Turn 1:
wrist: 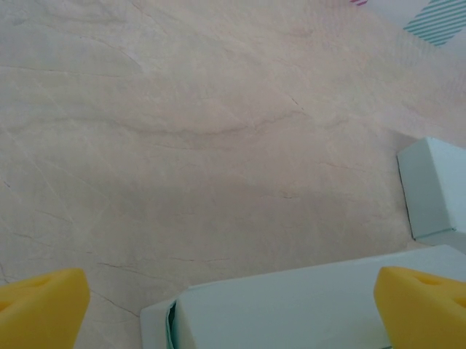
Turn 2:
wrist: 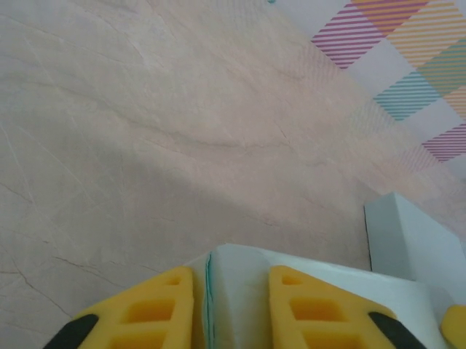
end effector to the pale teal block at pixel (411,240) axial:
16.7cm
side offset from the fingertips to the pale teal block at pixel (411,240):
19.0cm right
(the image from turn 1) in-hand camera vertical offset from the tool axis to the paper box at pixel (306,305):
3.0cm down
